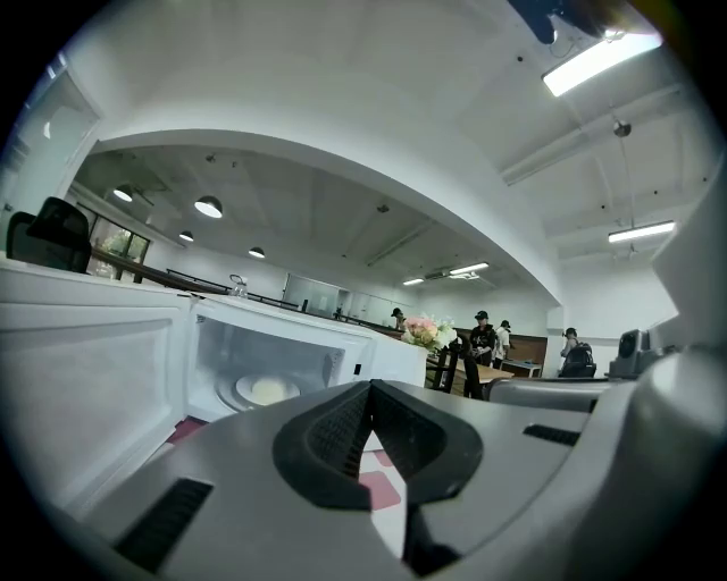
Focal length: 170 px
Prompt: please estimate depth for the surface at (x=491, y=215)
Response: about 162.2 centimeters

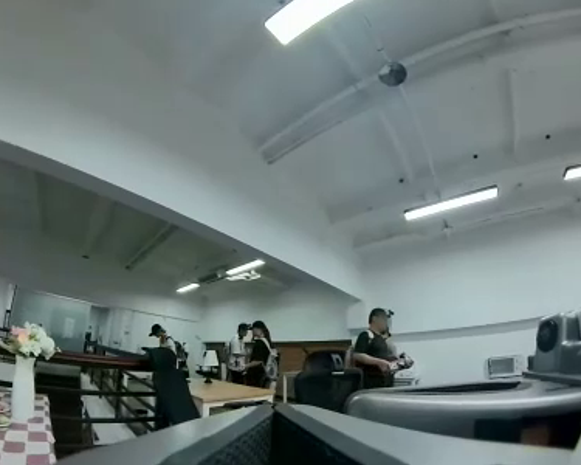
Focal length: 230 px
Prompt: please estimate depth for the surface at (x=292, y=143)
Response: about 266.7 centimeters

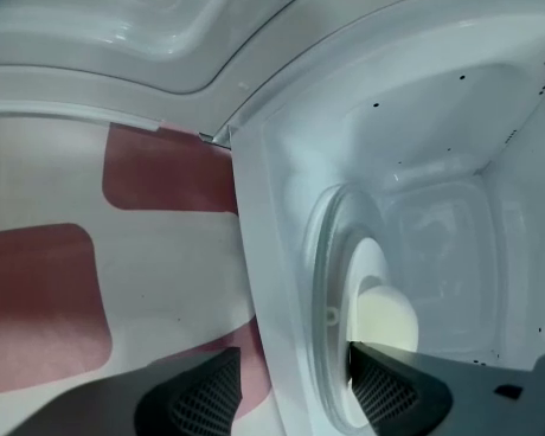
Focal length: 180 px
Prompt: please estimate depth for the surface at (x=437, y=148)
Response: about 15.6 centimeters

